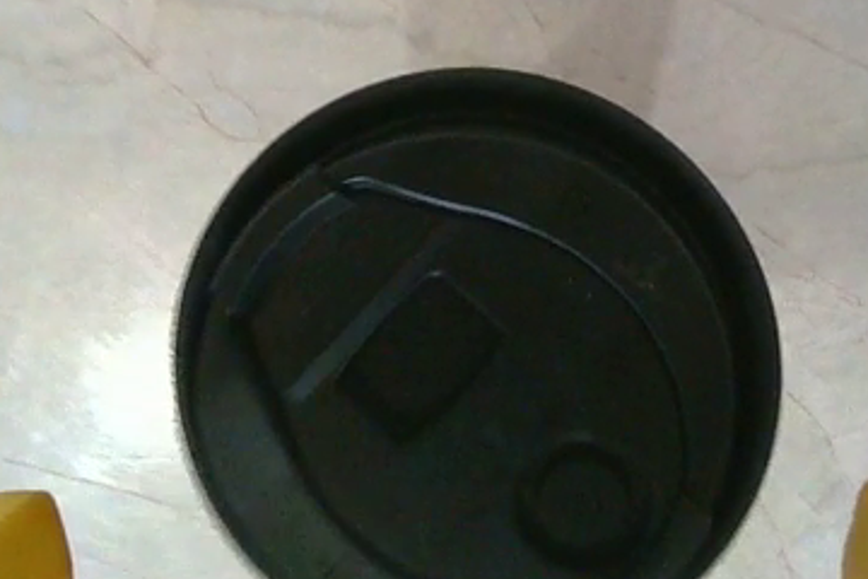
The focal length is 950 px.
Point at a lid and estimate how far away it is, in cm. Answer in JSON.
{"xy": [481, 360], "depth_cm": 12.6}
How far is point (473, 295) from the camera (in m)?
0.125
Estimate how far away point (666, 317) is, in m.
0.123
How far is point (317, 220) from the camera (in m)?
0.126
